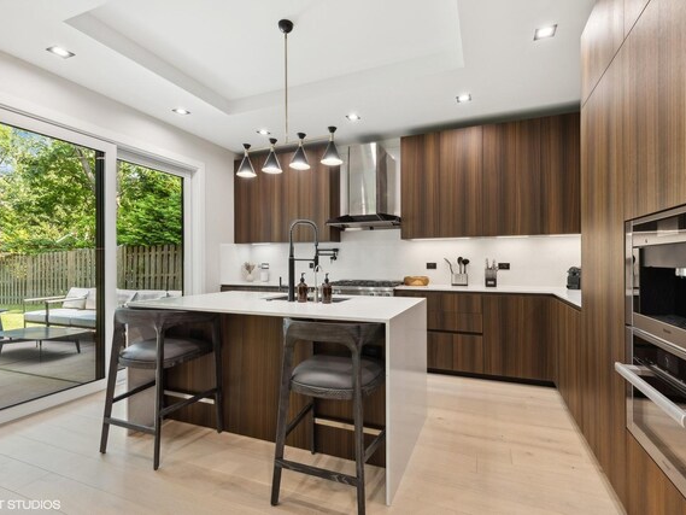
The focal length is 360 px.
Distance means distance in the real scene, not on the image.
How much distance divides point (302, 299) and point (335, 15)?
1.92 metres

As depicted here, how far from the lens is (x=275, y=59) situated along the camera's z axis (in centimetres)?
293

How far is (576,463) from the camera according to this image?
6.64 ft

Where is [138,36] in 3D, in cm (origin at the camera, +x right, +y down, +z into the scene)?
(-149, -161, 263)

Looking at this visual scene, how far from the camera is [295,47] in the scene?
2748 mm

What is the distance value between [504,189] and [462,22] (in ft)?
5.84

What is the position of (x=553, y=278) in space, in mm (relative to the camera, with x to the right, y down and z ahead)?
(2216, 214, 3729)

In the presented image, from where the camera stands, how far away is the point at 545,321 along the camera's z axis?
3203 millimetres

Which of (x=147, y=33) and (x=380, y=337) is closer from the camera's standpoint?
(x=380, y=337)

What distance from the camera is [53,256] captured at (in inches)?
117

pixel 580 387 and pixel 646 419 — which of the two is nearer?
pixel 646 419

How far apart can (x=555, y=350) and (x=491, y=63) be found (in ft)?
7.88

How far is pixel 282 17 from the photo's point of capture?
2423mm

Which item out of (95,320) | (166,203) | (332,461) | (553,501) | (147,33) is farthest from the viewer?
(166,203)

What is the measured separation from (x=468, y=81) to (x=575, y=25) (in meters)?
0.83

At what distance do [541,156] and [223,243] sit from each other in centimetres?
382

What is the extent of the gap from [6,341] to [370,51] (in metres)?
3.56

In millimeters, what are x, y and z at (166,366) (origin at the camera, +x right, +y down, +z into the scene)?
(-1015, 625, 2077)

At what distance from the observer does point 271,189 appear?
469 cm

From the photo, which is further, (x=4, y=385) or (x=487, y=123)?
(x=487, y=123)

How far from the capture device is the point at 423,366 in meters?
2.48

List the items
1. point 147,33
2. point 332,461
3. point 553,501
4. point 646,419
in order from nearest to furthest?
1. point 646,419
2. point 553,501
3. point 332,461
4. point 147,33

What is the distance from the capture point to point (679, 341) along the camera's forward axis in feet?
3.83
